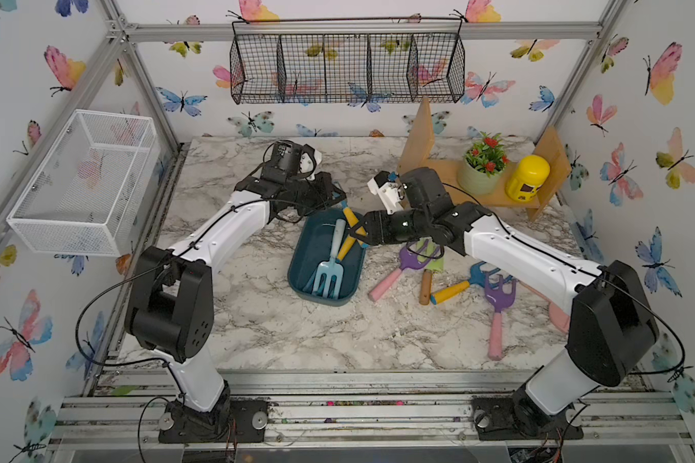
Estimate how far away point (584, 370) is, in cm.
48.5
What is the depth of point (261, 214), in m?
0.62
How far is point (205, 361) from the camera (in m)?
0.58
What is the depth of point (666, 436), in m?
0.74
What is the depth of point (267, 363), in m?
0.82
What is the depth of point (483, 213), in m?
0.62
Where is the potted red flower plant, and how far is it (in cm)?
(488, 146), 90.1 cm
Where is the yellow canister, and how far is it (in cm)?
(531, 171), 92.1 cm
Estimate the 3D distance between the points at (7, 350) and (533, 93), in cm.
134.7
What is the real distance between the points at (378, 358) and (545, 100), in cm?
87.5
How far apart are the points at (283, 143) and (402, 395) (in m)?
0.56
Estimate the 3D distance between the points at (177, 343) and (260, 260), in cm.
50.9
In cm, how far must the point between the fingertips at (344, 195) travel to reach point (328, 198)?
11.4
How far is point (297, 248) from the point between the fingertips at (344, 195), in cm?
17.7
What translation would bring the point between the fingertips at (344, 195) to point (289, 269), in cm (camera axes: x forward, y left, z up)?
1.5, 12.7, -17.2
